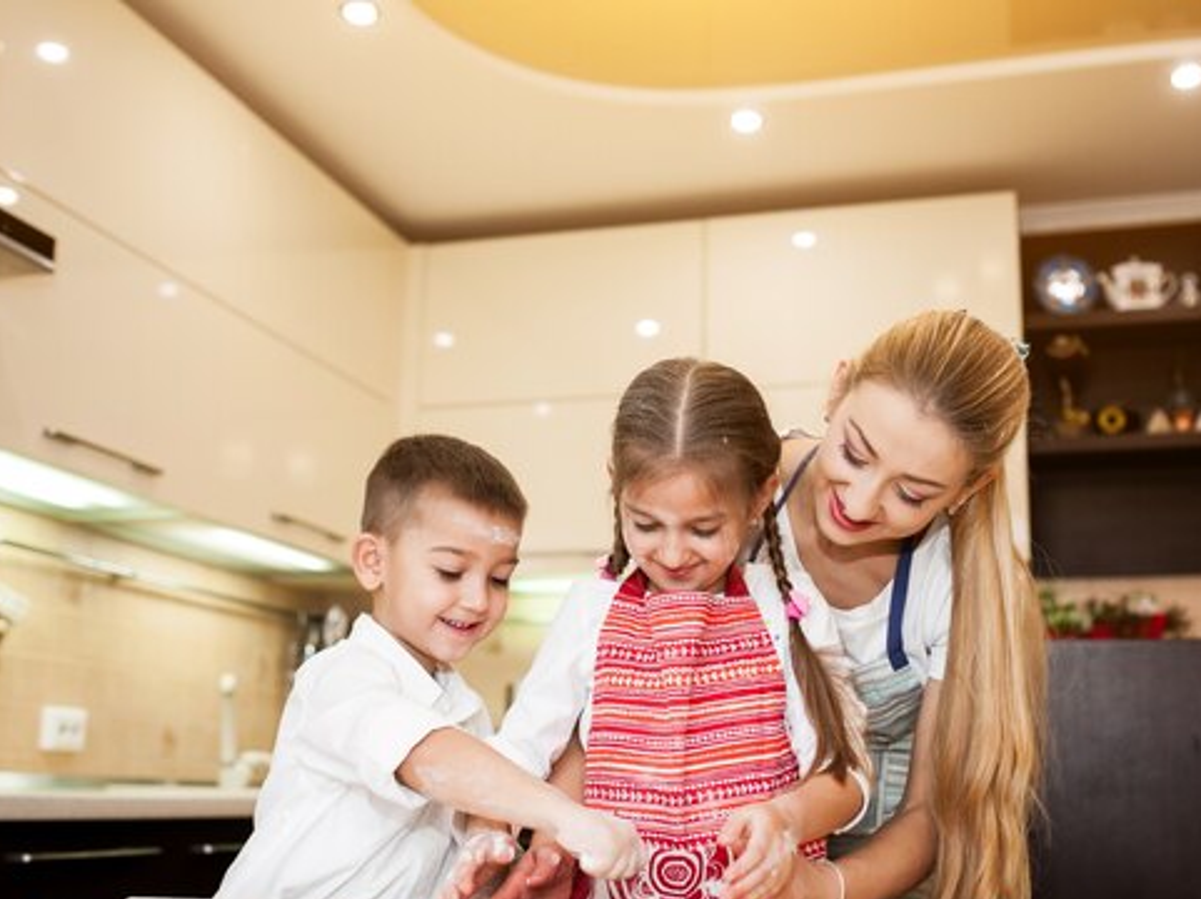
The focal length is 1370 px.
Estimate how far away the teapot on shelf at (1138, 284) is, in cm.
354.7
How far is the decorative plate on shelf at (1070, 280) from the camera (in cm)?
353.5
